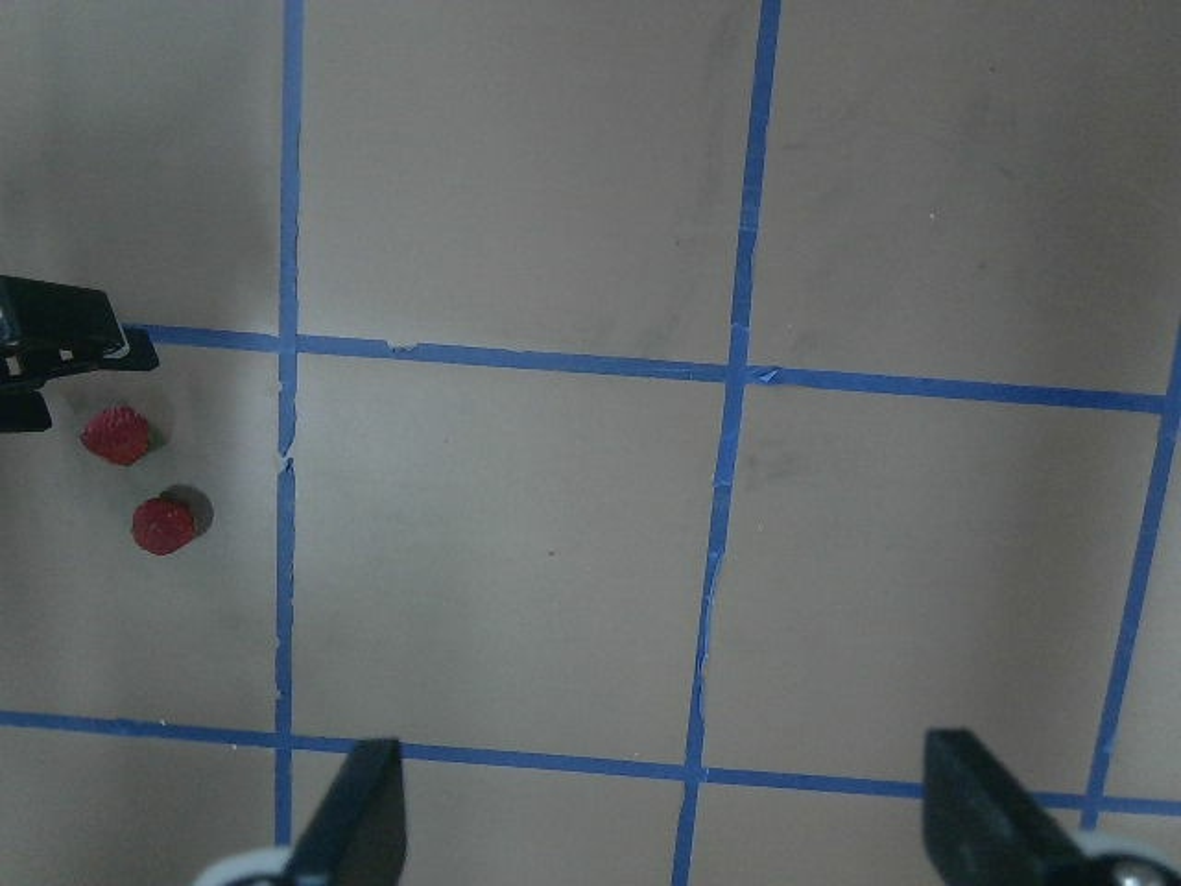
Input: Judging by the image, how wide do you think the strawberry at x=117, y=434 is?
Output: 30 millimetres
